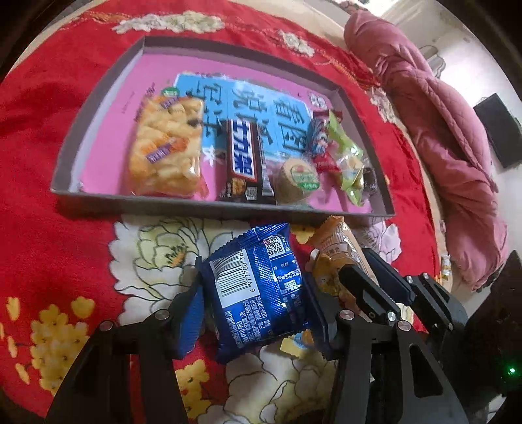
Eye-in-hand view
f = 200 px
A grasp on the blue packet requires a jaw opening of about 50 millimetres.
